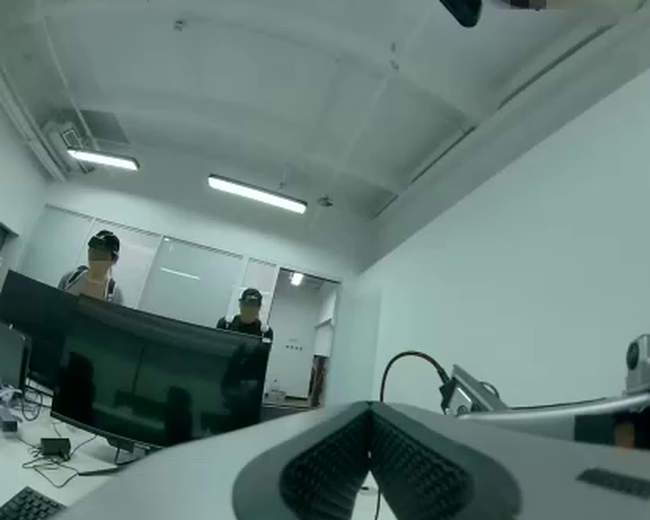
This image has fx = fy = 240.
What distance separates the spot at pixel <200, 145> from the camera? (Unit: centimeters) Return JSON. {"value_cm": 313.6}
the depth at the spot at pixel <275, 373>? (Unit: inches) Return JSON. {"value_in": 125.9}
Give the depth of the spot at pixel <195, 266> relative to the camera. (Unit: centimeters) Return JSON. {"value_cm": 310.1}
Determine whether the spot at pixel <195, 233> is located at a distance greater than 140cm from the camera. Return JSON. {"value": true}
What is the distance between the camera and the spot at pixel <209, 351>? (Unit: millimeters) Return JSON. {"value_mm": 619}
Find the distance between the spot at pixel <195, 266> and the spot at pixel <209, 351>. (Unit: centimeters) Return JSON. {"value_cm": 286.4}
